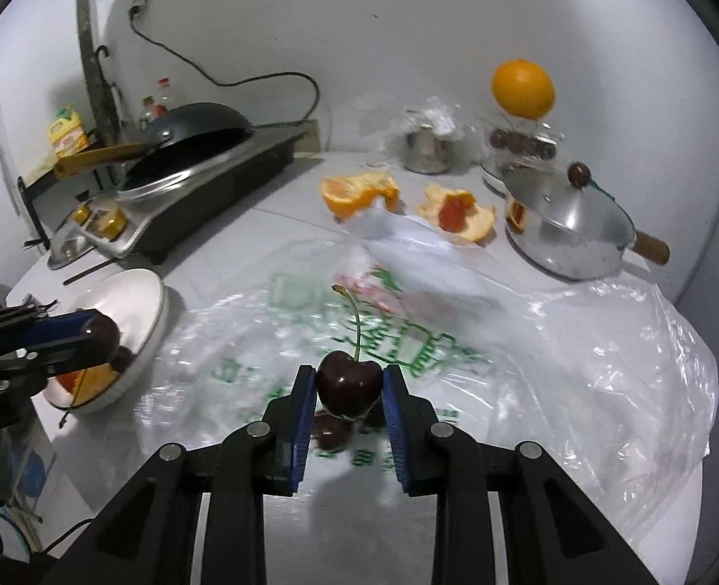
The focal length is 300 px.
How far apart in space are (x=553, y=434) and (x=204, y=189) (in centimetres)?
44.2

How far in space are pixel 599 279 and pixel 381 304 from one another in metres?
0.248

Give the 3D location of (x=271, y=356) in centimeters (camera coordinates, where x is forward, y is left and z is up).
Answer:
(22.0, 6.8, -5.0)

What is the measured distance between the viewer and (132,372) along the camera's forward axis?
0.583 feet

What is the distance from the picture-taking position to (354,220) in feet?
0.605

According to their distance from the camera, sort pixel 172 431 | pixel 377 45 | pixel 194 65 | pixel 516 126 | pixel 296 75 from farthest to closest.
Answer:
pixel 194 65 > pixel 296 75 > pixel 377 45 > pixel 516 126 > pixel 172 431

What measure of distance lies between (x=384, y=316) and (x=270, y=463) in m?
0.179

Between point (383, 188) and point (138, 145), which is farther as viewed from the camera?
point (138, 145)

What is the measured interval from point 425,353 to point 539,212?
0.174m

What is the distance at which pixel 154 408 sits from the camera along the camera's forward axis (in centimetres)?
17.9

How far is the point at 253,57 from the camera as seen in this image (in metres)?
0.491

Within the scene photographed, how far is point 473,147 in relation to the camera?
18.61 inches

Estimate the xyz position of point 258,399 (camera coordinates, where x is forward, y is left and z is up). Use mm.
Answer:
(193, 71, -76)

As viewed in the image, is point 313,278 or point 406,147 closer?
point 313,278

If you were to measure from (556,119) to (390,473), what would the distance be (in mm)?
590

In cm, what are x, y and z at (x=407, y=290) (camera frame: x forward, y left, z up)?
(18.1, -3.0, 0.1)

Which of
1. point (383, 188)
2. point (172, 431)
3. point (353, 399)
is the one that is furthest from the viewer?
point (383, 188)

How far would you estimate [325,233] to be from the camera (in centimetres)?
34.7

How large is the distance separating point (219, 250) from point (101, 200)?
1.058ft

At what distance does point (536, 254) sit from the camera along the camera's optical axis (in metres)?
0.272

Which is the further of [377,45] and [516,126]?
[377,45]

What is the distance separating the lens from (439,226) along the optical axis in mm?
316

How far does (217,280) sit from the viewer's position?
0.297 meters
